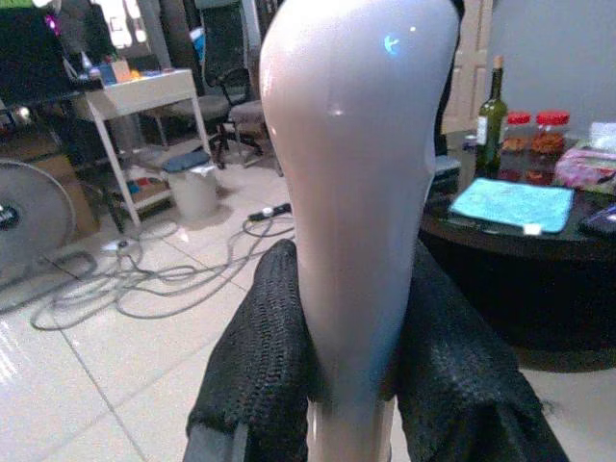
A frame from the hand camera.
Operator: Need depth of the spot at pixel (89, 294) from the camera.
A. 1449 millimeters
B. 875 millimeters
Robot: A.
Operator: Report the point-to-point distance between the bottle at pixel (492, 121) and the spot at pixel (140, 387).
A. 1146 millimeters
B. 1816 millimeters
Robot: A.
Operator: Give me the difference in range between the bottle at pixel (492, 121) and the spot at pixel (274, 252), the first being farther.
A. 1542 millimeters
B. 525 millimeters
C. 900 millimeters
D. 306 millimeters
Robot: C.
